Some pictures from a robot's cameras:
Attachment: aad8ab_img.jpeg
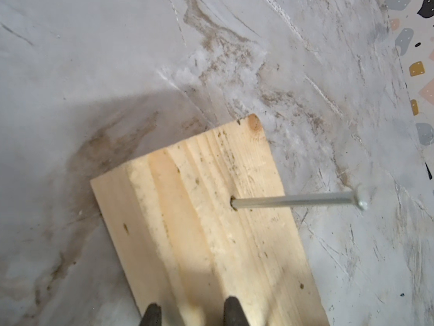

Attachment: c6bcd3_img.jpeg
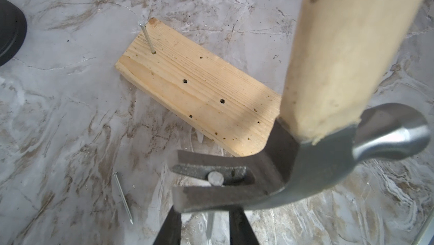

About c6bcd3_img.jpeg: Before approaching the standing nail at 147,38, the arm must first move 2.4 inches left and 2.7 inches up.
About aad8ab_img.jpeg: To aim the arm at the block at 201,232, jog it 0.3 inches right and 0.9 inches up.
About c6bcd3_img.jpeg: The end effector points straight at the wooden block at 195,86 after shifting 0.1 inches left and 0.9 inches up.
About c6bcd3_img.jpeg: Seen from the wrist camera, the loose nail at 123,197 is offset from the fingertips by 3.6 inches left.
